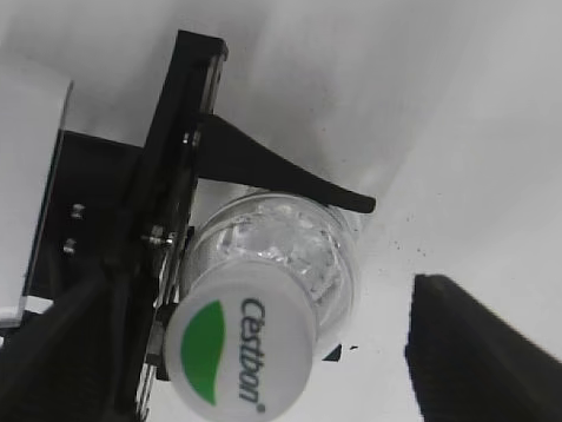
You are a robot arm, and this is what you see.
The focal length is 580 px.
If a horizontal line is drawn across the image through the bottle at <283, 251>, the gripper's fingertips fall below it.
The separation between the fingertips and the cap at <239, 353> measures 10 millimetres.
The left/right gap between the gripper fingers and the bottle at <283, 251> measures 8 millimetres to the right.
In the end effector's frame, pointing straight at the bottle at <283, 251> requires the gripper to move down.
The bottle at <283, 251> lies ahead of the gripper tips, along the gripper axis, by 67 millimetres.
